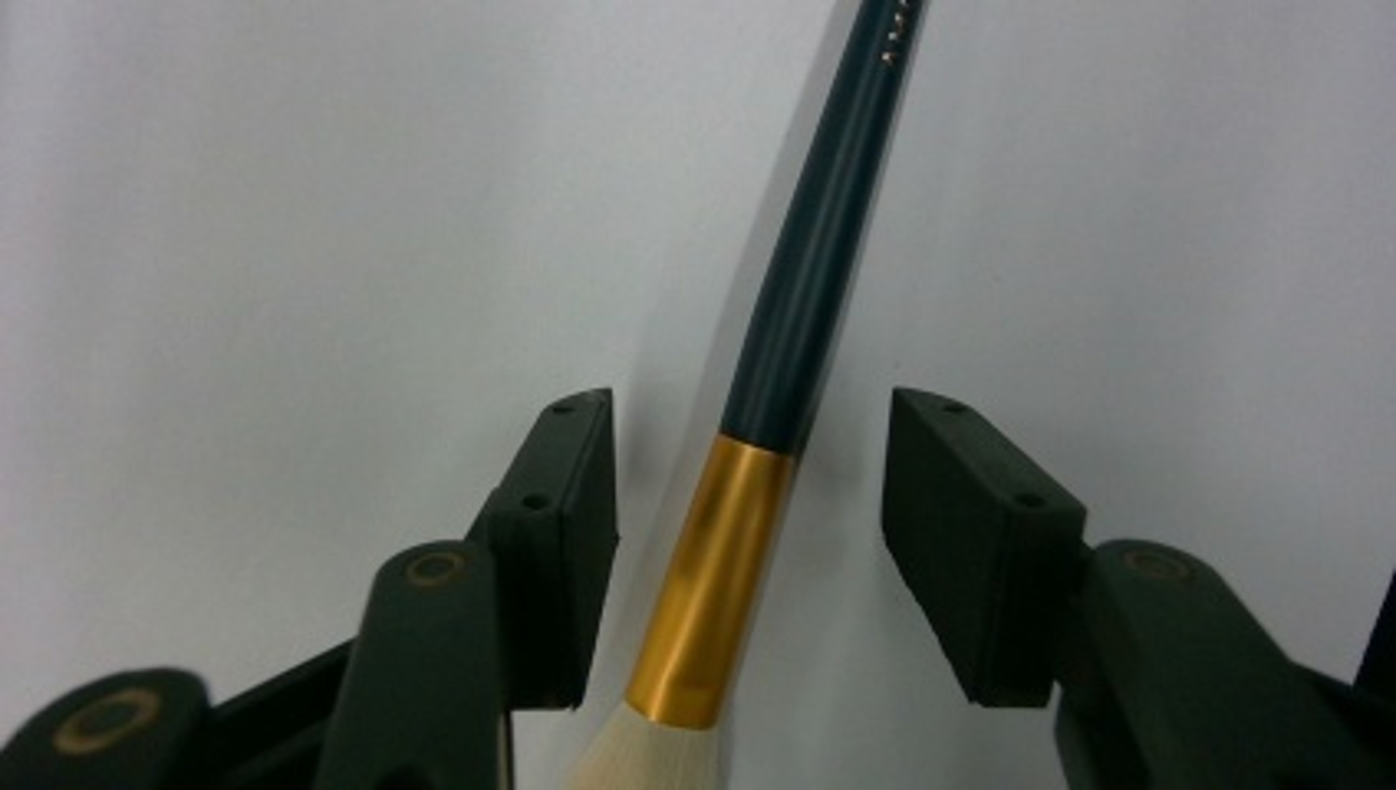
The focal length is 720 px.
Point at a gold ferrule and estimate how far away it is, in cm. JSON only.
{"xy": [689, 650], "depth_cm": 10.9}
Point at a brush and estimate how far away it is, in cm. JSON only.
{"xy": [653, 752], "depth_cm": 11.1}
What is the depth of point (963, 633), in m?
0.076
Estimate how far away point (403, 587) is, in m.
0.062
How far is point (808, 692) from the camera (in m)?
0.119
